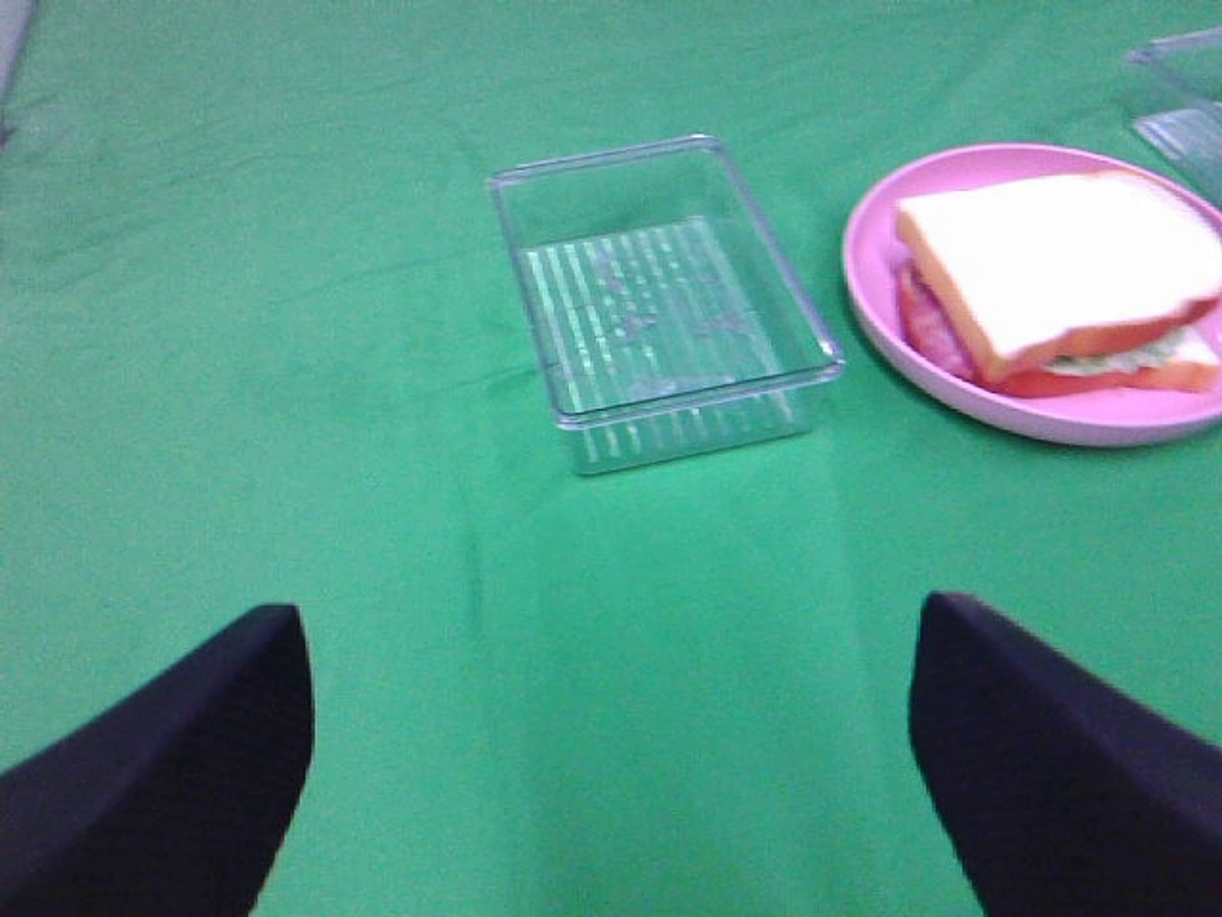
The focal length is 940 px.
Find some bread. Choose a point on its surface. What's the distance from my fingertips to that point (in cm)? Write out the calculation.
Where the fingertips would meet: at (606, 664), depth ≈ 12.1 cm
Bread: at (1045, 268), depth ≈ 45.1 cm
Forward = object depth - fingertip depth = 45.1 - 12.1 = 33.0 cm
Right of the fingertips ≈ 20.8 cm
Down from the fingertips ≈ -10.2 cm
Total distance = sqrt(forward^2 + right^2 + down^2) = sqrt(33.0^2 + 20.8^2 + (-10.2)^2) = 40.3 cm
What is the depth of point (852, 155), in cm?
60.4
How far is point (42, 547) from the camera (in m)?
0.432
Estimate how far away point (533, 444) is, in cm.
46.0
